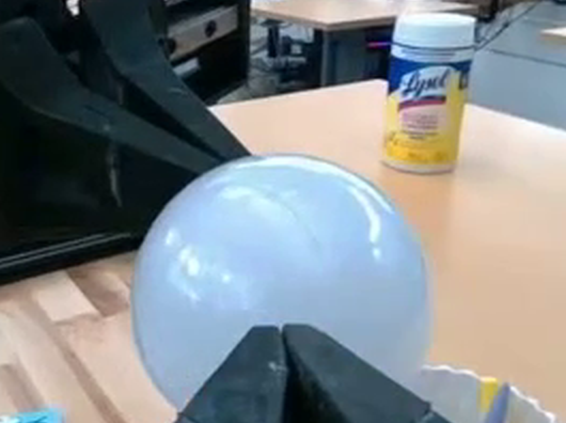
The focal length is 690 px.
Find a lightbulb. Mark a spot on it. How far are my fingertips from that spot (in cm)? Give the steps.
Where the fingertips would meet: at (284, 360), depth: about 10.9 cm
Lightbulb: at (278, 242), depth: about 13.1 cm
Ahead = object depth - fingertip depth = 13.1 - 10.9 = 2.2 cm
Right of the fingertips: about 0.1 cm
Down from the fingertips: about -1.9 cm
Total distance = sqrt(ahead^2 + right^2 + down^2) = sqrt(2.2^2 + 0.1^2 + (-1.9)^2) = 2.9 cm
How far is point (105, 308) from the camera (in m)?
0.656
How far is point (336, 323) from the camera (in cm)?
12.7
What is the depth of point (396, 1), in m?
2.757
